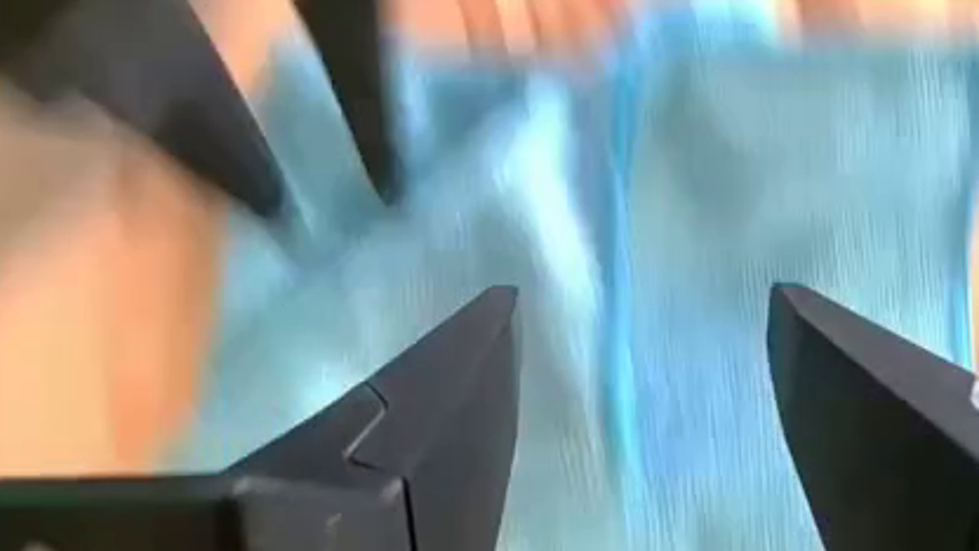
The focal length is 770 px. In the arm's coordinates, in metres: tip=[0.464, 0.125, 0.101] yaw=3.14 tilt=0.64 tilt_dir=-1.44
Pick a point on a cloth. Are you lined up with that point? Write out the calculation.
Cloth: pixel (756, 208)
Going straight down, the gripper lands at: (655, 356)
Error right in the picture ≈ 0.029 m
Error up in the picture ≈ 0.041 m
Picture right, in the arm's axes = (cos(yaw), sin(yaw)) = (cos(3.14), sin(3.14)) = (-1.000, 0.002)
Picture up, in the arm's axes = (-sin(yaw), cos(yaw)) = (-0.002, -1.000)
Move = error right * picture right + error up * picture up = 0.029 * (-1.000, 0.002) + 0.041 * (-0.002, -1.000) = (-0.029, -0.041) m
New position = tip + move = (0.464, 0.125) + (-0.029, -0.041) = (0.435, 0.084) m
Distance to move = sqrt((-0.029)^2 + (-0.041)^2) = 0.050 m
Lined up (within 0.02 m)? 0.050 >= 0.02, so no
